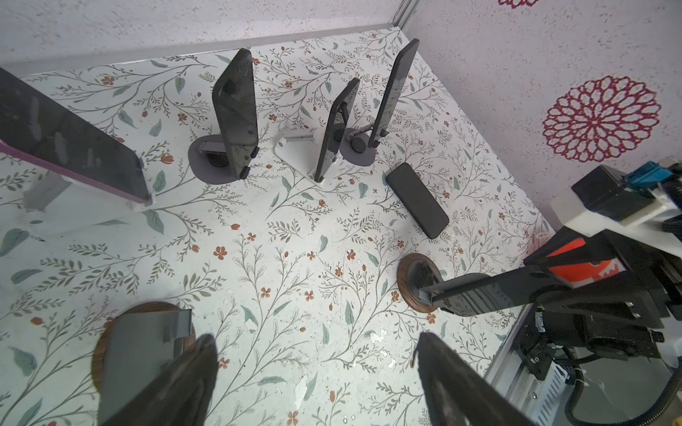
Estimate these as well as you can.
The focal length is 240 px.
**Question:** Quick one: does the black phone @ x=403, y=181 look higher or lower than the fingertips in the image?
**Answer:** The black phone @ x=403, y=181 is higher in the image.

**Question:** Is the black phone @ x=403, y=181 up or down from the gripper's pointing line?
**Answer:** To aim directly at the black phone @ x=403, y=181, the end effector must shift, in its own frame, down.

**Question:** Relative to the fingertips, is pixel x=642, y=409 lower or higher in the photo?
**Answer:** In the photo, pixel x=642, y=409 appears lower than the fingertips.

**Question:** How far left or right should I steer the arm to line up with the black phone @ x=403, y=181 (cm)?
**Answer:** Taken left-right from the claw, the black phone @ x=403, y=181 is located 17.1 centimetres right.

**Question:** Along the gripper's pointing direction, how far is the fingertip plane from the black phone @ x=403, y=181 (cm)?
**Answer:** The axial distance from the jaws to the black phone @ x=403, y=181 is 38.7 centimetres.

